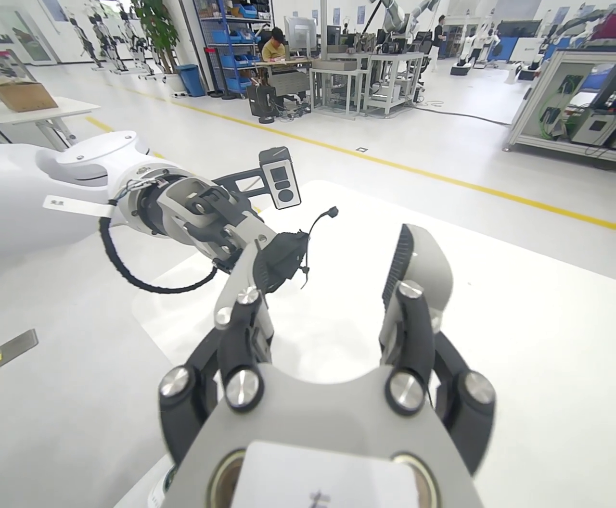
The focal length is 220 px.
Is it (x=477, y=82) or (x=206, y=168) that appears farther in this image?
(x=477, y=82)

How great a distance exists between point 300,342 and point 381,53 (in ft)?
13.886

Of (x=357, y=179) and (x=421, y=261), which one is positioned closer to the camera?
(x=421, y=261)

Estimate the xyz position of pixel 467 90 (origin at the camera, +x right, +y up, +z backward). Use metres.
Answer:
(3.017, 3.162, -4.595)

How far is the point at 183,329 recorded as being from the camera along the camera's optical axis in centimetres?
36.1

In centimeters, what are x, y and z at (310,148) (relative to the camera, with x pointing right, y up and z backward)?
(-20.7, 111.9, -269.4)

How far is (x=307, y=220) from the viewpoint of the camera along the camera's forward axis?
0.578 metres

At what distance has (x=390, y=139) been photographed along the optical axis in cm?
291.6

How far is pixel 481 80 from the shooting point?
16.488 feet

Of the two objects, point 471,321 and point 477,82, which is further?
point 477,82

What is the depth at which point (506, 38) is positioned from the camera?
4.964 meters

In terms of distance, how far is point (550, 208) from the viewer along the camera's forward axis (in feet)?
5.726

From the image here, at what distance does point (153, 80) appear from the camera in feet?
17.053

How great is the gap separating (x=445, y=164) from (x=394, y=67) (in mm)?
1957

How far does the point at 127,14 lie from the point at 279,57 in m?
3.928

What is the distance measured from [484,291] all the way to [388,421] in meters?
0.472

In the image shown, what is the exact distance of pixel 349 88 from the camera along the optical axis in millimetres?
3367
